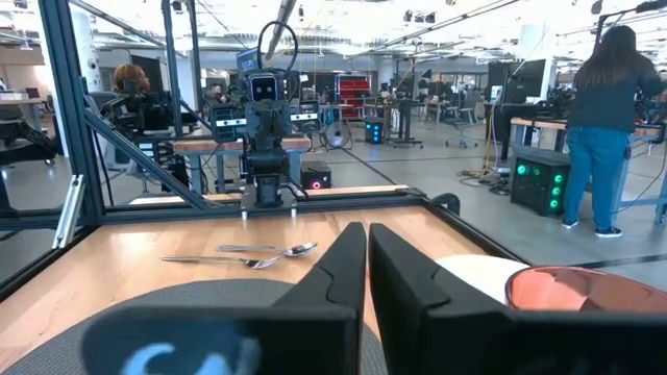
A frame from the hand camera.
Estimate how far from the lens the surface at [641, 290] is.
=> Looks like 19 cm.
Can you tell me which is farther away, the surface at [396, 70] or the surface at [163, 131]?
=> That would be the surface at [396, 70].
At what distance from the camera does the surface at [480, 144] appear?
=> It's about 518 cm away.
